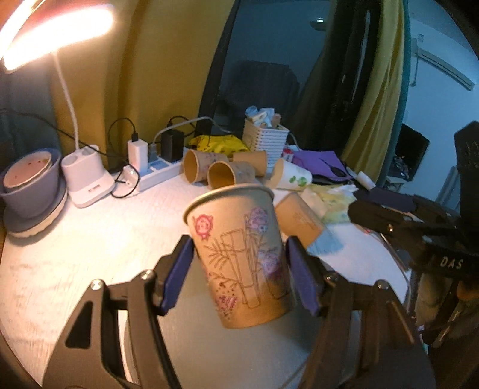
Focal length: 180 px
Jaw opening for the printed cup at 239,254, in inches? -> about 1.9 inches
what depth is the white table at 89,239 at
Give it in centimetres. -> about 20.4 centimetres
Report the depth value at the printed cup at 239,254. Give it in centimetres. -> about 9.5 centimetres
